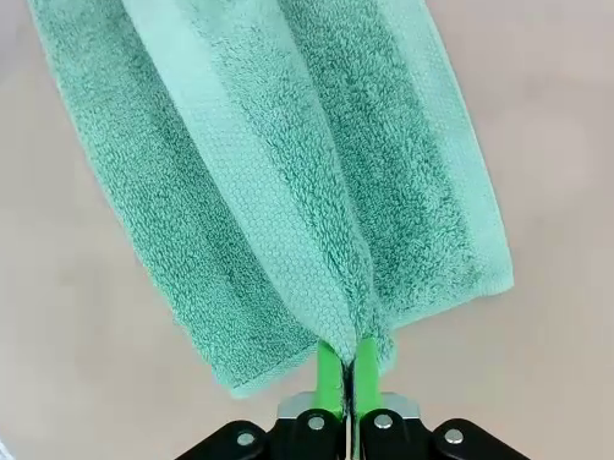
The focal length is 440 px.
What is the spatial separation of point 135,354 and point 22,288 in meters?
0.09

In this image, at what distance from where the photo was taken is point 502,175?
0.19 m

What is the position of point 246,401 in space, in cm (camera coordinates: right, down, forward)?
(-3.6, 9.8, 24.0)

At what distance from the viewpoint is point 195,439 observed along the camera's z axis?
0.840 ft

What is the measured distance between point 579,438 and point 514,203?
0.17m

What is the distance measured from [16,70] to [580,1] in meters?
0.29

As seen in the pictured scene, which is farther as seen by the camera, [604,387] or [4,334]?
[4,334]

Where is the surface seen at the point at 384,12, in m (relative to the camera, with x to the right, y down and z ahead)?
(0.032, -0.094, 0.174)

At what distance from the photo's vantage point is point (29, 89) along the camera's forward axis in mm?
203

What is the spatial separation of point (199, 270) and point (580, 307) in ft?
0.65

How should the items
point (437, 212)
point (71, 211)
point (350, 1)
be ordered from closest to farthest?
point (350, 1) < point (437, 212) < point (71, 211)

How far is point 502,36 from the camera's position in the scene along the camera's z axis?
6.72 inches

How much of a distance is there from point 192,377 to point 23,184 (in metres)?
0.15

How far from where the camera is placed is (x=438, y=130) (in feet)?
0.61

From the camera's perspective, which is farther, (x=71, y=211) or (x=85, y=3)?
(x=71, y=211)

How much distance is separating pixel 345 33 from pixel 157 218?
0.12 m

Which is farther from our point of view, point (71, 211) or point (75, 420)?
point (75, 420)

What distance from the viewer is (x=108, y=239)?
22.2 cm

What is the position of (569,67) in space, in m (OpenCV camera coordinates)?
(0.119, -0.076, 0.169)

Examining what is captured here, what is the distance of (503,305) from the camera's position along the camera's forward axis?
0.674 ft

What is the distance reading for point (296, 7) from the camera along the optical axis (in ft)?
0.58

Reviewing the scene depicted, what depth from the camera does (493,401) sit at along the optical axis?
222mm

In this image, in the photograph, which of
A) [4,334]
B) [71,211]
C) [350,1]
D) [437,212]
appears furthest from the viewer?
[4,334]
